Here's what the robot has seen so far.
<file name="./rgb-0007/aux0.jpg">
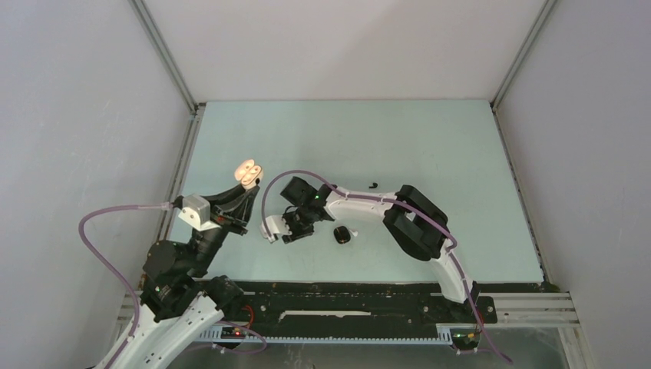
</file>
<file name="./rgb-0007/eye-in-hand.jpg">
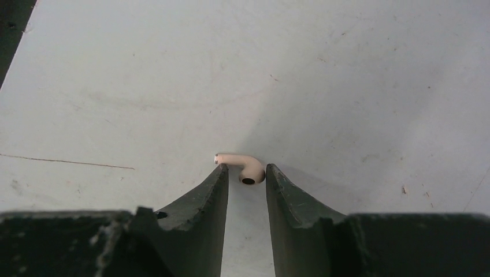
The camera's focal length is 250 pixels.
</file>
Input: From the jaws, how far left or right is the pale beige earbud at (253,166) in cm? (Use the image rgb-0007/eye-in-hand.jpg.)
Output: 0.5 cm right
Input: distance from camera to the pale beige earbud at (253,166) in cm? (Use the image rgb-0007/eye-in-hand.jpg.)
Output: Approx. 15.0 cm
